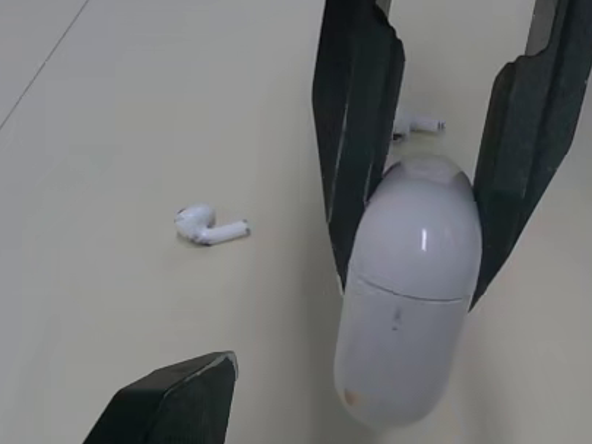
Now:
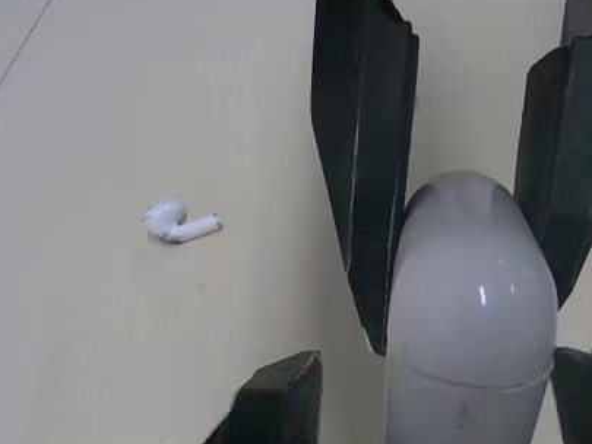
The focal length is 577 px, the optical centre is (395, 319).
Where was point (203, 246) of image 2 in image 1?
[231, 249]
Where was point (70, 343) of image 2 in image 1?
[98, 336]
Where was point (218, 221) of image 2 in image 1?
[247, 227]
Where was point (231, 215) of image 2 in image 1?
[259, 222]
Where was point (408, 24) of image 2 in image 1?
moved
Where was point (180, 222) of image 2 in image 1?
[210, 226]
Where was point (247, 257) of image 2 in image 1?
[274, 264]
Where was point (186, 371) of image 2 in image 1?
hidden
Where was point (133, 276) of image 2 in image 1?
[162, 275]
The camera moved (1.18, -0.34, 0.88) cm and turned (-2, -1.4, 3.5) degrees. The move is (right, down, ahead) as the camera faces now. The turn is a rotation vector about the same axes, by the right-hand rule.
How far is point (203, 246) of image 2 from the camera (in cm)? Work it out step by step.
In image 1: (231, 249)
Lens distortion: small
Without the rotation = (231, 249) rotated by (2, 1.4, -3.5) degrees = (241, 239)
Parallax in x = 241 - 203 = 38 px
Pixels from centre = 241 - 395 = -154 px
Depth = (focal length * move right - pixels from centre * move ahead) / parallax = (577 * 1.18 - (-154) * 0.88) / 38 = (680.86 - (-135.52)) / 38 = 816.38 / 38 = 21.5 cm
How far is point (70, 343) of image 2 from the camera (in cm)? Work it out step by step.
In image 1: (98, 336)
Lens distortion: small
Without the rotation = (98, 336) rotated by (2, 1.4, -3.5) degrees = (117, 333)
Parallax in x = 117 - 70 = 47 px
Pixels from centre = 117 - 395 = -278 px
Depth = (focal length * move right - pixels from centre * move ahead) / parallax = (577 * 1.18 - (-278) * 0.88) / 47 = (680.86 - (-244.64)) / 47 = 925.5 / 47 = 19.7 cm
